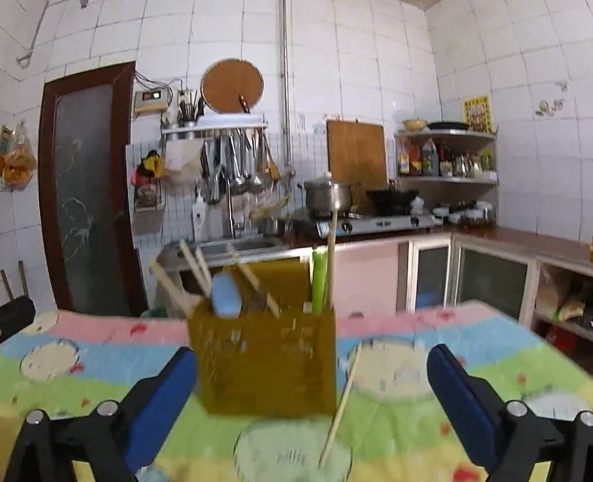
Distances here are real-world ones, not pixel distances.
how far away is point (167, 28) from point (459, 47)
213 centimetres

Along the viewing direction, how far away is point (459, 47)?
172 centimetres

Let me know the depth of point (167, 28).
136 centimetres

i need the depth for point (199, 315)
28 centimetres

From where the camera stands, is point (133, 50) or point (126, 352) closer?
Point (126, 352)

